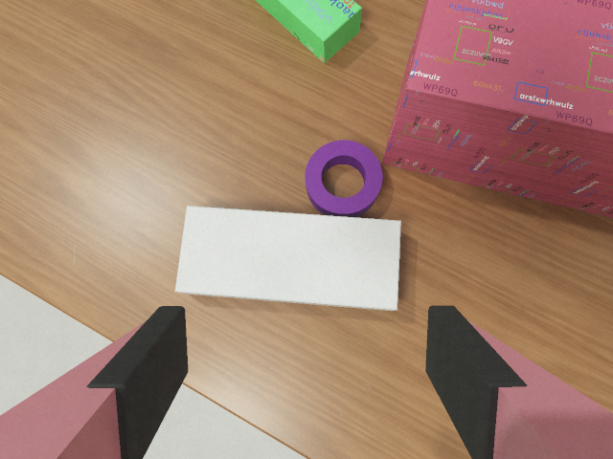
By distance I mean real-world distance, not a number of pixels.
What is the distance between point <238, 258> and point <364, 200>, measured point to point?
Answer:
about 10 centimeters
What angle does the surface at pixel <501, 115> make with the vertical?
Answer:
about 0 degrees
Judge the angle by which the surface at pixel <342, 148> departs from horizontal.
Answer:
about 0 degrees
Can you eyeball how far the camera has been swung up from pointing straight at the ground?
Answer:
about 12 degrees
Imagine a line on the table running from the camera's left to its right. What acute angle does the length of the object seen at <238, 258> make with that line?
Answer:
about 5 degrees
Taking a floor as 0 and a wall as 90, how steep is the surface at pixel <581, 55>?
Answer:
about 0 degrees
